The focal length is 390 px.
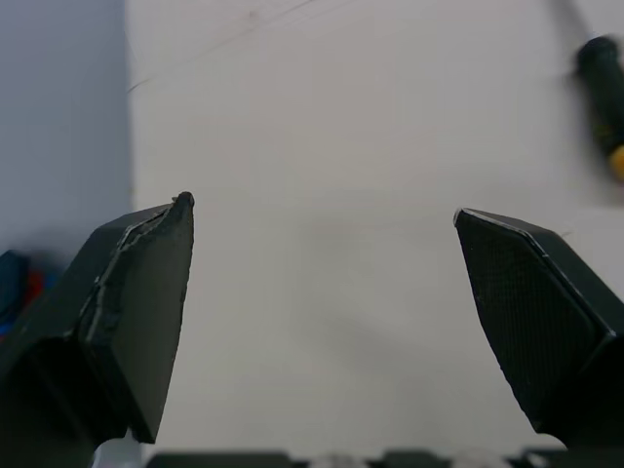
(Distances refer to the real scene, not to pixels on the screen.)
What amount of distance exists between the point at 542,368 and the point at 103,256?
0.254 ft

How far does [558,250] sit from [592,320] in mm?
15

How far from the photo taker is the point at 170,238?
8.1 cm

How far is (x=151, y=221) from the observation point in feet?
0.247

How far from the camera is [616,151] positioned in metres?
0.181

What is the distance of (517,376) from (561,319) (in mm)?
18

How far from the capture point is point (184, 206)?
94 millimetres

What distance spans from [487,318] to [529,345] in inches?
0.63

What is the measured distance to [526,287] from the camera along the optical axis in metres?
0.070

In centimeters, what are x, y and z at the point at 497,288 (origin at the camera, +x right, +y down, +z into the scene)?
(3.9, 1.2, 8.1)

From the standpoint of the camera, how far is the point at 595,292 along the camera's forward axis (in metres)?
0.060

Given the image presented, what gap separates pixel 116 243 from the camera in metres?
0.066

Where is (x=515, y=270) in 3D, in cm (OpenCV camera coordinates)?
(3.9, 0.7, 7.4)

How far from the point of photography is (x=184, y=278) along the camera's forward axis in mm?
91

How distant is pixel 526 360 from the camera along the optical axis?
71 mm

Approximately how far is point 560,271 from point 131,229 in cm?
7.6

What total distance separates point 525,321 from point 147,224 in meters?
0.073

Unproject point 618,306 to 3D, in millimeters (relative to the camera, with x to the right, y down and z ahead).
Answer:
(47, 11, 58)
